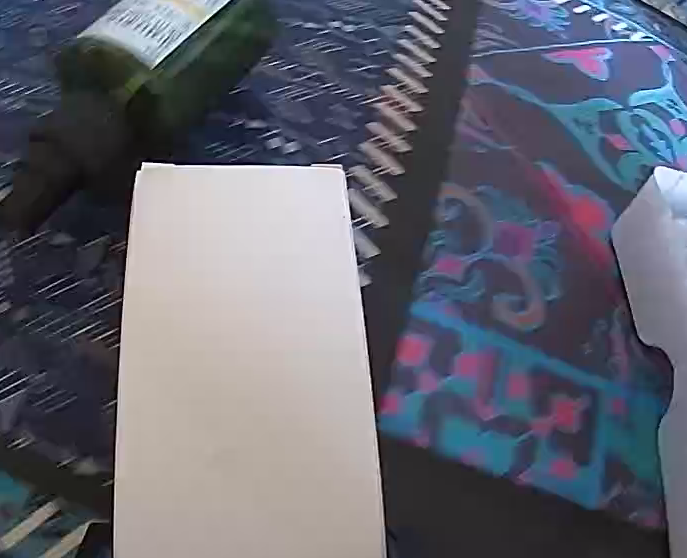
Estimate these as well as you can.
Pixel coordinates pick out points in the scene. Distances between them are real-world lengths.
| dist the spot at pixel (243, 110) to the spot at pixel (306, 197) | 2 inches |
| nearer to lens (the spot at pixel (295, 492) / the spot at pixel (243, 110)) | the spot at pixel (295, 492) |
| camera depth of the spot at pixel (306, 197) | 5 inches |
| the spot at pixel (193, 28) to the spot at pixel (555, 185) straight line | 4 inches |
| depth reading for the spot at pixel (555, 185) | 7 inches |
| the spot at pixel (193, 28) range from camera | 5 inches |
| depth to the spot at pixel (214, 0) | 5 inches |
